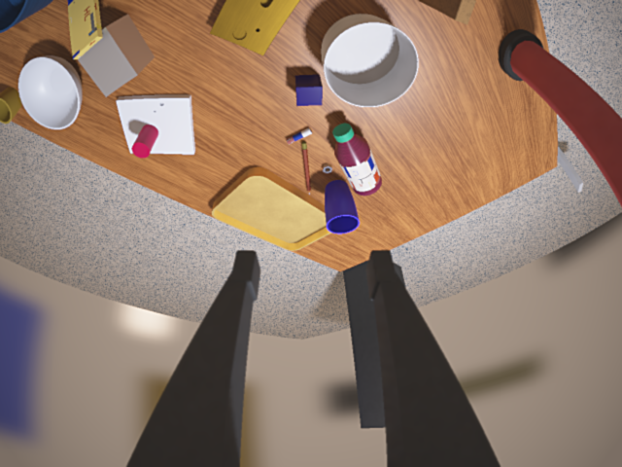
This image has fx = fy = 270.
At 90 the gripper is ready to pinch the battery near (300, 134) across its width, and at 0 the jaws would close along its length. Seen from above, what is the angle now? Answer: 28 deg.
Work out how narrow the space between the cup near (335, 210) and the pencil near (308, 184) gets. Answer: 0.028 meters.
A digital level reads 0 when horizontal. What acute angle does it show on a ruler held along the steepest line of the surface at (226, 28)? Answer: 0 deg.
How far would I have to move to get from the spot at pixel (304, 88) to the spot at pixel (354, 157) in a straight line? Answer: 0.136 meters.
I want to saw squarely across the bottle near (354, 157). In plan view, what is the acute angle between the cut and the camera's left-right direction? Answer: 23 deg.
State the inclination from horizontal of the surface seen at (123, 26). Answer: 90 deg.
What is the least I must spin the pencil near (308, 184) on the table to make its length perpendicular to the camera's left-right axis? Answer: 1 deg.
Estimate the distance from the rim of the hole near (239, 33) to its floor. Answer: 0.003 meters.
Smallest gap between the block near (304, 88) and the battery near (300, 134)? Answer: 0.064 meters.
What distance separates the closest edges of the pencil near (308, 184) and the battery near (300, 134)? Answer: 0.010 meters.
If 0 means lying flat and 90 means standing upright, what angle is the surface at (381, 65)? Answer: 0 deg.
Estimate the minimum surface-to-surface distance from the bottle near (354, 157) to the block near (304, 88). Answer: 0.060 meters.
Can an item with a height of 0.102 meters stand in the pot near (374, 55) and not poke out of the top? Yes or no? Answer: No.
